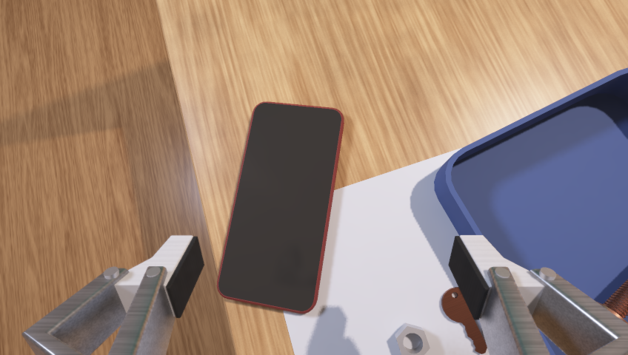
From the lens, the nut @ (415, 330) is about 21.9 cm away.
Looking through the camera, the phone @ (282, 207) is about 25.1 cm away.
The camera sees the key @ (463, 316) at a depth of 22.3 cm.
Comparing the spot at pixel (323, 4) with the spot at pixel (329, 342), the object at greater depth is the spot at pixel (323, 4).
